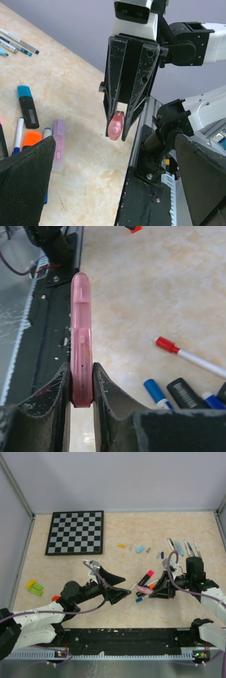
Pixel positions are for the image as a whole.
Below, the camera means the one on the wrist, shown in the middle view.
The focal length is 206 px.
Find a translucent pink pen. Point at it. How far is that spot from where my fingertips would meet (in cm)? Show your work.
Where the fingertips would meet: pixel (84, 367), depth ≈ 14.9 cm
Translucent pink pen: pixel (81, 333), depth ≈ 12.2 cm
Ahead = object depth − fingertip depth = 12.2 − 14.9 = -2.7 cm
Right of the fingertips ≈ -0.1 cm
Down from the fingertips ≈ -2.4 cm
Distance = √(ahead² + right² + down²) = √((-2.7)² + (-0.1)² + (-2.4)²) = 3.6 cm
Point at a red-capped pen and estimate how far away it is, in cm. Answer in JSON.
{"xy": [191, 358], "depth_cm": 26.5}
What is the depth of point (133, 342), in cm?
32.1
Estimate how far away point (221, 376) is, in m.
0.244
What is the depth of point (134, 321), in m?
0.342
